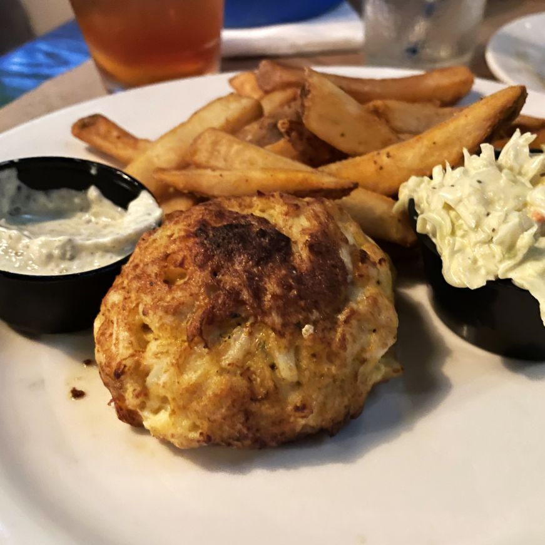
distance camera to the pile of french fries (centimetres): 33.7
depth to the crab cake (centimetres): 26.0
the thick cut fry near (x=380, y=89) depth from viewpoint (centimetres): 36.1
